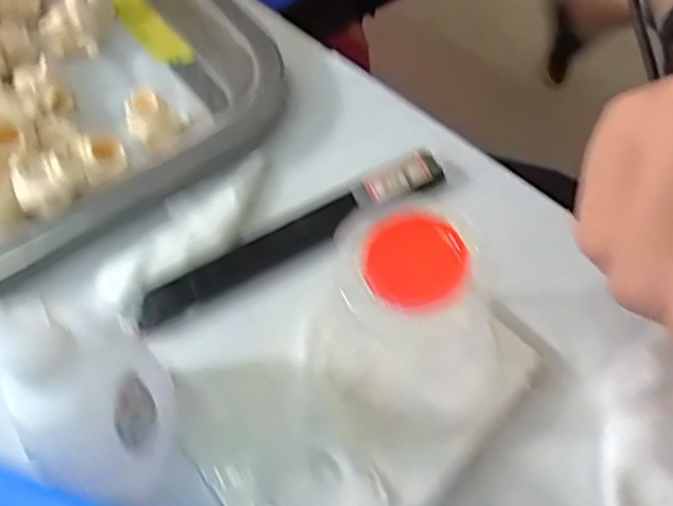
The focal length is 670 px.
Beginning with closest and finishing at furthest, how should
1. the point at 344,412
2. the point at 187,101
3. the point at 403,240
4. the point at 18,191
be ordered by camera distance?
1. the point at 403,240
2. the point at 344,412
3. the point at 18,191
4. the point at 187,101

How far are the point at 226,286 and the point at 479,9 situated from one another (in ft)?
4.787

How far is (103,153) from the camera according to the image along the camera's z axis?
24.8cm

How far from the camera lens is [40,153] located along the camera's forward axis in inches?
9.46

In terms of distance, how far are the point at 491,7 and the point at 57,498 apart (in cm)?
157.9

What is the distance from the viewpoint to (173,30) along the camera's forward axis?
1.019 feet

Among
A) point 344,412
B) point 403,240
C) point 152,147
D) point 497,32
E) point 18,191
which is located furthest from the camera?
point 497,32

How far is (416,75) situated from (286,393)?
142.1cm

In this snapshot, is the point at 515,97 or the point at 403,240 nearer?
the point at 403,240

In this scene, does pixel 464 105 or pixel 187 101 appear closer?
pixel 187 101

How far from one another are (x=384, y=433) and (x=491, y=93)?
146.8 centimetres

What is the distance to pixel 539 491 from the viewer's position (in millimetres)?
205

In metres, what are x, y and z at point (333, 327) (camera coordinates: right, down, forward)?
(-0.001, 0.024, 0.219)

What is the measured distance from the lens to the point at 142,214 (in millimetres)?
246

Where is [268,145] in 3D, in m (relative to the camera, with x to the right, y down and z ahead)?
(-0.027, -0.043, 0.265)

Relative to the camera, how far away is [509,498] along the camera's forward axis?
205 millimetres

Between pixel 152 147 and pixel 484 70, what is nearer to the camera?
pixel 152 147

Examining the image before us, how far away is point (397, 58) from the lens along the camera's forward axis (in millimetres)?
1524

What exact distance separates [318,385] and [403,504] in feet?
0.142

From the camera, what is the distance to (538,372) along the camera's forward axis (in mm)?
211

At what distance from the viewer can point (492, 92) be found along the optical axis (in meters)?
1.564

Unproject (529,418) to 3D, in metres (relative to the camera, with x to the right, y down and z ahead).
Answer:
(0.059, 0.051, 0.207)
